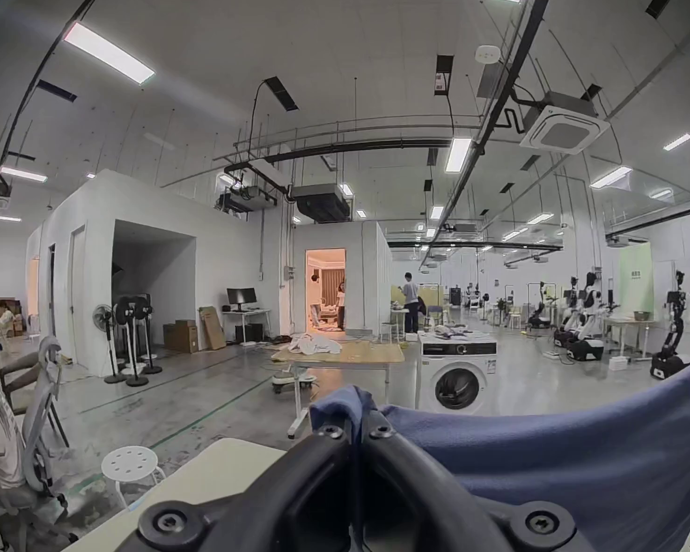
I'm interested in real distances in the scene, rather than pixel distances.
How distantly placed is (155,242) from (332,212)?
4247 millimetres

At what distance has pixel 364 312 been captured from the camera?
6.842m

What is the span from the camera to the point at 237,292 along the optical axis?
18.770 feet

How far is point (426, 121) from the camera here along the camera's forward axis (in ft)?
18.381

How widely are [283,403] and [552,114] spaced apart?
4602 millimetres

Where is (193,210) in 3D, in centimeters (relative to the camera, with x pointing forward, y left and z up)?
(483.3, 312.3, 138.6)

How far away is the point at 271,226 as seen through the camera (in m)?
6.801

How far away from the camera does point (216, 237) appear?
555.0 cm

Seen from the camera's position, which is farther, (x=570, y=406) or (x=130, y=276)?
(x=130, y=276)

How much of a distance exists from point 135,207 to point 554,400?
21.545 ft

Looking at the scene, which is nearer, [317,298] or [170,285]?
[170,285]

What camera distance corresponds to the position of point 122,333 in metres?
3.884

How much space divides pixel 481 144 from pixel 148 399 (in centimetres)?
596.5

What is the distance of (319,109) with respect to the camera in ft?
17.525

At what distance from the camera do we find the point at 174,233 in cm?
449.5

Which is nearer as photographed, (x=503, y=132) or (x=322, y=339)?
(x=322, y=339)

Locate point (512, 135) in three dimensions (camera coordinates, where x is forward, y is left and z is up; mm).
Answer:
(5379, -4245, 3745)
